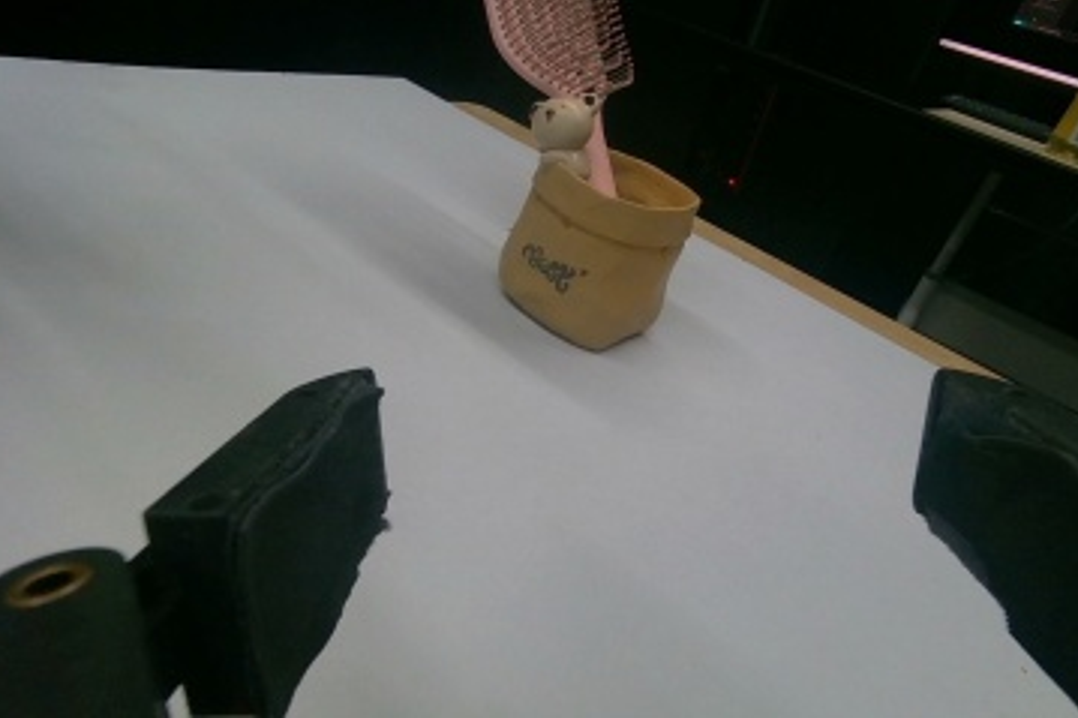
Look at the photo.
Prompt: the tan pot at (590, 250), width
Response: 7.4 cm

